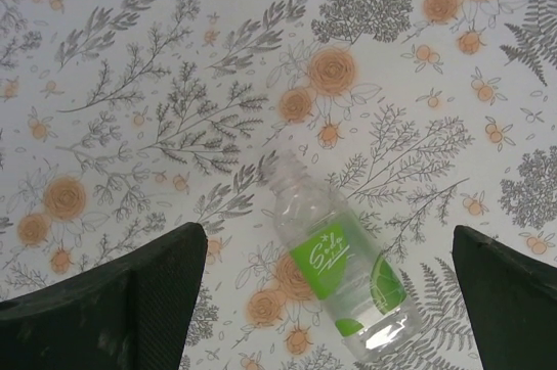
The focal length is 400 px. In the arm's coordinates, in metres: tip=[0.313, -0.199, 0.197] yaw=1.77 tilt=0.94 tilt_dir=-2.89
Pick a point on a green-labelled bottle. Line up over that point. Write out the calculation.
Green-labelled bottle: at (338, 274)
Spot straight below the gripper: (342, 222)
Offset right in the picture ≈ -0.003 m
Offset up in the picture ≈ -0.035 m
Picture right, in the arm's axes = (cos(yaw), sin(yaw)) = (cos(1.77), sin(1.77)) = (-0.198, 0.980)
Picture up, in the arm's axes = (-sin(yaw), cos(yaw)) = (-0.980, -0.198)
Move = offset right × picture right + offset up × picture up = -0.003 × (-0.198, 0.980) + (-0.035) × (-0.980, -0.198) = (0.035, 0.004) m
Goal = tip + move = (0.313, -0.199) + (0.035, 0.004) = (0.348, -0.195) m
Length of the move = √(0.035² + 0.004²) = 0.035 m
Lined up before moving (within 0.02 m)? 0.035 ≥ 0.02, so no
